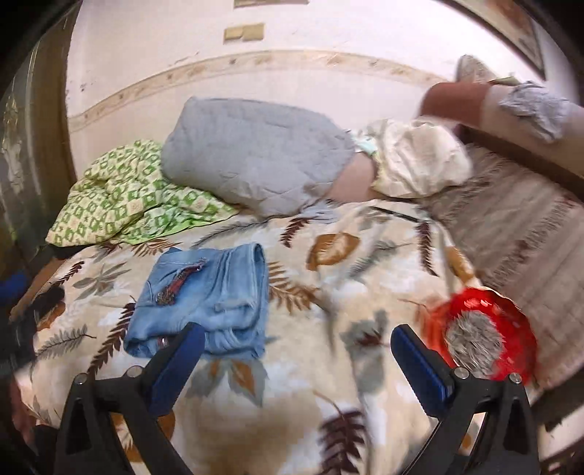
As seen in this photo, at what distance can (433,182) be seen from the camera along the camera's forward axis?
0.582 m

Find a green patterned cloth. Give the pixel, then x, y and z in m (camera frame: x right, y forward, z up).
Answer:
[124,197], at (-0.477, 0.474, 0.165)

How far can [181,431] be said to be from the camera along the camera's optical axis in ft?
0.570

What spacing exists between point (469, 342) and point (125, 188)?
864 millimetres

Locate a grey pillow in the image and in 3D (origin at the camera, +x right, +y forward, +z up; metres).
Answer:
(252,154), at (-0.116, 0.545, 0.274)

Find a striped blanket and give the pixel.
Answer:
(518, 234)

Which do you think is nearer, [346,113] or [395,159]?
[395,159]

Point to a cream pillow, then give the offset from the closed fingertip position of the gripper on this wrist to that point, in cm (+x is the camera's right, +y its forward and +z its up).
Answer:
(416, 161), offset (39.2, 47.7, 34.8)

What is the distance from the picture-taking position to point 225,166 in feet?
1.772

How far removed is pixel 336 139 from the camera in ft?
1.967

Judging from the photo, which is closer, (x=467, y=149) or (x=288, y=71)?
(x=467, y=149)

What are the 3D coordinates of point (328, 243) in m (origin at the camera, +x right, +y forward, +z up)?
(0.071, 0.485, 0.029)

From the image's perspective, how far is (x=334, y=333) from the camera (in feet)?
0.926

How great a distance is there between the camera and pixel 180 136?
587mm

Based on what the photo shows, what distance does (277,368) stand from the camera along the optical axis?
0.258 metres

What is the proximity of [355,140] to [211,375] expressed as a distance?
0.750 metres

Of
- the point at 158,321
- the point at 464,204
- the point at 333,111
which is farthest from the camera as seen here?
the point at 333,111

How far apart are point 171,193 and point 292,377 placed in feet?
1.969

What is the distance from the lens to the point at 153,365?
6.8cm

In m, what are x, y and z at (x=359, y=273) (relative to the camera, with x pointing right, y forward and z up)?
(0.104, 0.357, -0.027)

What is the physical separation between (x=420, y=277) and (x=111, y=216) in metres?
0.782
